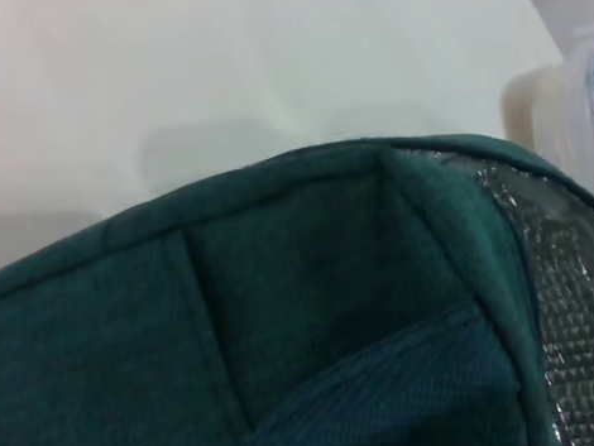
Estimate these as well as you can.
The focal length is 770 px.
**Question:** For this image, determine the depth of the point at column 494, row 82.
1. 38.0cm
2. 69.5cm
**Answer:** 2

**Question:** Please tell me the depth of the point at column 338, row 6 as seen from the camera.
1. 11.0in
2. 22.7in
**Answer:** 2

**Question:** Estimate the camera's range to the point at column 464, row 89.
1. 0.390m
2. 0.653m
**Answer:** 2

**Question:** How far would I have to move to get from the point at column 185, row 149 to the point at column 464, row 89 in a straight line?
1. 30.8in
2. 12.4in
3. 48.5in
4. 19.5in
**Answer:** 2

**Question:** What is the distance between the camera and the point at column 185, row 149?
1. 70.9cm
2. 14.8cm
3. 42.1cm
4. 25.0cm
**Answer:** 3

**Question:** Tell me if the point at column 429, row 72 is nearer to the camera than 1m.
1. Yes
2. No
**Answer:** 1

